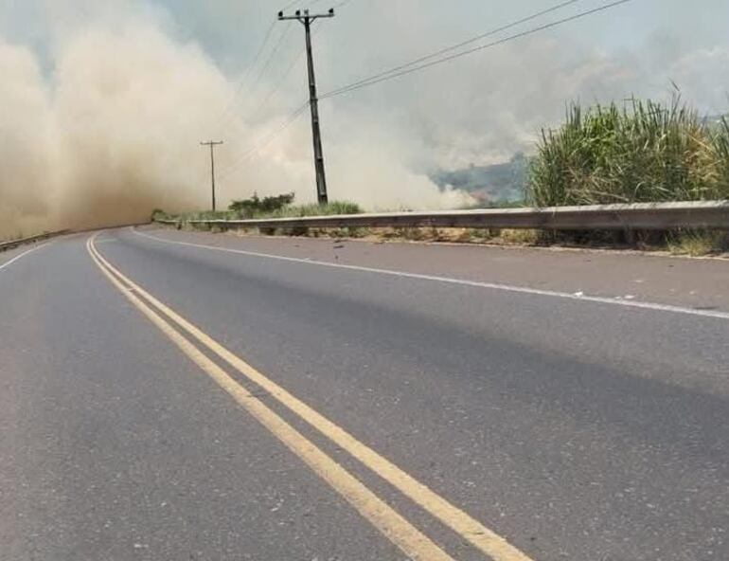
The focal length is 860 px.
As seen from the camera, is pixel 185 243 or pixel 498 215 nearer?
pixel 498 215

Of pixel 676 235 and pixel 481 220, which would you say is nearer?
pixel 676 235

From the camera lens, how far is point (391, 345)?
26.1ft

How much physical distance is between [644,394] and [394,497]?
2204mm

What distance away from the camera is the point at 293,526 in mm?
3898

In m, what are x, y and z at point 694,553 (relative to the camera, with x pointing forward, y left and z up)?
(3.38, -1.29, -1.07)

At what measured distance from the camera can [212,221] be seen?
52938 millimetres

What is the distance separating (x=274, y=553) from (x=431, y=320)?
5.66 metres

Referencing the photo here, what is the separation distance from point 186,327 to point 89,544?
625cm

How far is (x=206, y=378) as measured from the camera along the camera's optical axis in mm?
7137

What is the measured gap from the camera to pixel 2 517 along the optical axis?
13.9ft

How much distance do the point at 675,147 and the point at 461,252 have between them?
177 inches

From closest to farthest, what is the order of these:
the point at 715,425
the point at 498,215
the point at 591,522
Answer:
the point at 591,522, the point at 715,425, the point at 498,215

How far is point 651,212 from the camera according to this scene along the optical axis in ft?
40.9

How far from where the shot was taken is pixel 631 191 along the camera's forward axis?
13.8 metres

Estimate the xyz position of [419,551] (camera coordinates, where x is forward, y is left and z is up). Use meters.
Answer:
(3.56, -0.23, -1.12)

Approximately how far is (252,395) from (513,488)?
2729mm

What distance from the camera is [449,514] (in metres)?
3.92

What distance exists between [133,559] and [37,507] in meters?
0.97

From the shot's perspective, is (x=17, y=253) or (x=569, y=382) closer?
(x=569, y=382)

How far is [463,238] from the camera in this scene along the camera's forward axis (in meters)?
19.1

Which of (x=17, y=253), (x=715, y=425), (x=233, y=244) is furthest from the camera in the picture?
(x=17, y=253)

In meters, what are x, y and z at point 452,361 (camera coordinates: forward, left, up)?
(7.05, -0.72, -0.66)
